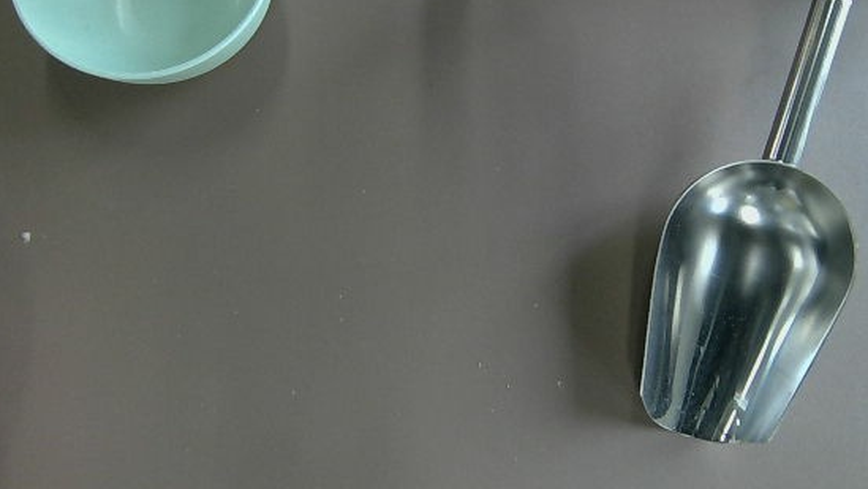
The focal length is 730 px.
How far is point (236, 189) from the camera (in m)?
0.41
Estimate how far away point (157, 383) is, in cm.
38.4
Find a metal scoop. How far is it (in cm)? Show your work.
Pixel: (751, 299)
Opposite edges: (679, 199), (850, 230)
Size in pixels = √((850 - 679)² + (230 - 199)²) = 174 px
Actual size ≈ 8.6 cm
Depth = focal length · actual size / size in pixels = 730 · 8.6 / 174 = 36.1 cm
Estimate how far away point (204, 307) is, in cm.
39.2
